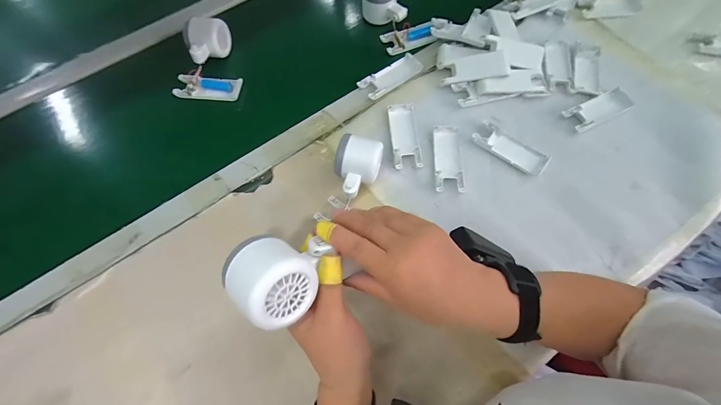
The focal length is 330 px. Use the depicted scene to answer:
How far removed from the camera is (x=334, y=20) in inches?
22.76

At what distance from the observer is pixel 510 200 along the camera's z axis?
1.418 feet

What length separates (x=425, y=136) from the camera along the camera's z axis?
471 mm

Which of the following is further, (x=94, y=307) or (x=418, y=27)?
(x=418, y=27)

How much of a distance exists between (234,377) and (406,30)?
21.95 inches

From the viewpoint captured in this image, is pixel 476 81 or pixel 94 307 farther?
pixel 476 81

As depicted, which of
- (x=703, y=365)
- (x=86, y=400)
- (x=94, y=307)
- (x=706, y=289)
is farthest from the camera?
(x=706, y=289)

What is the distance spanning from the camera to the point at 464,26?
519 mm

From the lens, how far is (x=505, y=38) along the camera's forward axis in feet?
1.609

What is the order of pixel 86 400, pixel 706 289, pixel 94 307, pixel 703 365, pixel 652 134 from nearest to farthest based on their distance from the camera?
pixel 703 365 → pixel 86 400 → pixel 94 307 → pixel 652 134 → pixel 706 289

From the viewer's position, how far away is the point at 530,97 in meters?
0.483

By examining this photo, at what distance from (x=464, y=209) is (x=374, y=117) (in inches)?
7.35

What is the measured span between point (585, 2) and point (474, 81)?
233mm

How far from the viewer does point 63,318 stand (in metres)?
0.391

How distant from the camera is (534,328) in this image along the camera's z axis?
266mm

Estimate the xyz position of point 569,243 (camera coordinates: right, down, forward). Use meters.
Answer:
(0.265, 0.052, 0.413)

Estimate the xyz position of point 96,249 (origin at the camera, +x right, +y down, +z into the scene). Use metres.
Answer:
(-0.353, 0.062, 0.433)

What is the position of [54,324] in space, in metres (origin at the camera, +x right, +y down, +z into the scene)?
(-0.367, 0.146, 0.389)

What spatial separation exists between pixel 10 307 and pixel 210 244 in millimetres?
248

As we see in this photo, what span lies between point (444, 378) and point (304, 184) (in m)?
0.301

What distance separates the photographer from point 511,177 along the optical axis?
0.447 meters

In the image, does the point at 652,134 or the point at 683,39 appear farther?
the point at 683,39

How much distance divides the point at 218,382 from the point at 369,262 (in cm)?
26.3
